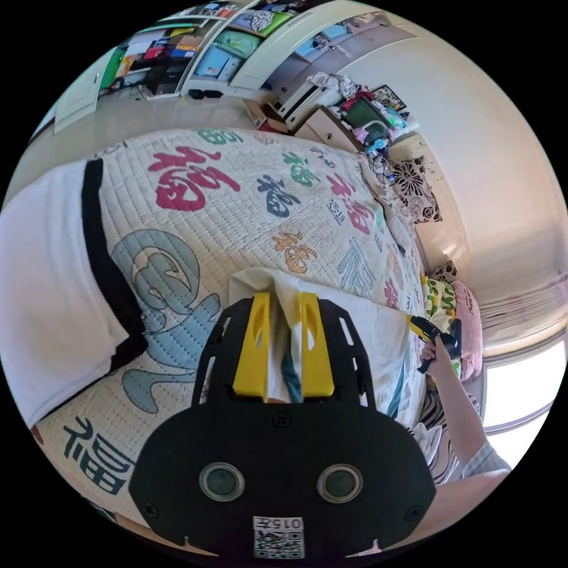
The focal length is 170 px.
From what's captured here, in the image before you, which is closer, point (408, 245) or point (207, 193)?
point (207, 193)

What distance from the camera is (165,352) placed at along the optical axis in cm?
11.7

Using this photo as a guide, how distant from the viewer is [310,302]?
0.109m

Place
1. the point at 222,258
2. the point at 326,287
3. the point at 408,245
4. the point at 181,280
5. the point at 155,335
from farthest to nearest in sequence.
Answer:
the point at 408,245, the point at 326,287, the point at 222,258, the point at 181,280, the point at 155,335

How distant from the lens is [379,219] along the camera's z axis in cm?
56.3

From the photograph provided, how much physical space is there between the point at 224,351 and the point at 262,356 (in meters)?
0.019

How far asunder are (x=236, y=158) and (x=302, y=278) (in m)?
0.219

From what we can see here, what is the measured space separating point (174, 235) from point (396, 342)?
0.520 meters

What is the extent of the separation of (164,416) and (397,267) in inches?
30.99

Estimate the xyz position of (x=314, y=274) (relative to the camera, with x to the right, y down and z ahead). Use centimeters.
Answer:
(4.2, -2.1, 23.6)

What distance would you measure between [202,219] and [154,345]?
0.450 feet

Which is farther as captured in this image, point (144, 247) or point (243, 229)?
point (243, 229)

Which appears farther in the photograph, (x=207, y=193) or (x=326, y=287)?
(x=326, y=287)

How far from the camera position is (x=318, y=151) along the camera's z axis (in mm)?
427

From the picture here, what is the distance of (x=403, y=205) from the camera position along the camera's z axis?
40.25 inches

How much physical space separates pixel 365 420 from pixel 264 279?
13.9cm

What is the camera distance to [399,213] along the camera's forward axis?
0.919 m

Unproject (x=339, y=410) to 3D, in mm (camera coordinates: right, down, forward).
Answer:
(19, 43, 47)

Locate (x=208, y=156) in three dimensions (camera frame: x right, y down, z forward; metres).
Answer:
(-0.111, -0.191, 0.177)

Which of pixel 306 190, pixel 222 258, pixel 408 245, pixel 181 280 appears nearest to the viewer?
pixel 181 280

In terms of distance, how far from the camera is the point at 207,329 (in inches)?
5.68

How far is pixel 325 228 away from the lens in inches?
11.50

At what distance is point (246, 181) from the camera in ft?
0.692
